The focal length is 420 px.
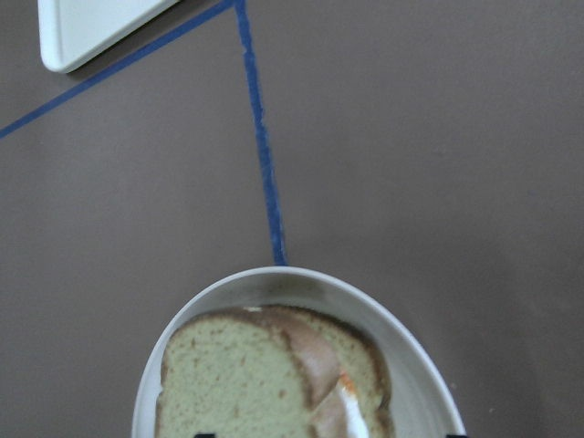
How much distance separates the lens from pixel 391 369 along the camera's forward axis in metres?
0.220

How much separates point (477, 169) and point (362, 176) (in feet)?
0.211

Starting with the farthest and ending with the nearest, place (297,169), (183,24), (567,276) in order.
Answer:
(183,24) → (297,169) → (567,276)

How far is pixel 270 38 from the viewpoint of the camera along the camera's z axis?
0.303 meters

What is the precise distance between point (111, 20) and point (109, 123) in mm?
98

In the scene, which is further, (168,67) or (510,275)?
(168,67)

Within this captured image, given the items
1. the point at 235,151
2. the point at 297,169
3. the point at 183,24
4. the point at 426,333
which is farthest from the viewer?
the point at 183,24

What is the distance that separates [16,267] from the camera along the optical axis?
397mm

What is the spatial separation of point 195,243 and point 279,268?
9.1 cm

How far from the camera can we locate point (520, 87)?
0.225m

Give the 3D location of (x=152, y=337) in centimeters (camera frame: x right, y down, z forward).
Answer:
(-10.3, 8.8, 31.0)

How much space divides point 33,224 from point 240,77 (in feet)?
0.812

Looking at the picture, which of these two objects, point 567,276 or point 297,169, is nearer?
point 567,276

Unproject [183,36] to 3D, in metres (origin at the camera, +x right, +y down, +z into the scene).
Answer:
(-0.089, -0.147, 0.342)

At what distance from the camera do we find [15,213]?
1.343 feet

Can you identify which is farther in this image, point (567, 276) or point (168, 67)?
point (168, 67)

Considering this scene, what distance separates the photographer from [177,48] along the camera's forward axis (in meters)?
0.344

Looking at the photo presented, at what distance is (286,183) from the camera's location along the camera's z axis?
0.918 feet

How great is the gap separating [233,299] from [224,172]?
0.095m

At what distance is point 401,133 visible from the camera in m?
0.250

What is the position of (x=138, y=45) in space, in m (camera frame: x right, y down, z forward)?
(-0.134, -0.149, 0.365)

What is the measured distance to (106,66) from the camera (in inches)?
14.99

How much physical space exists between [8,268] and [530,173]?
1.450 ft
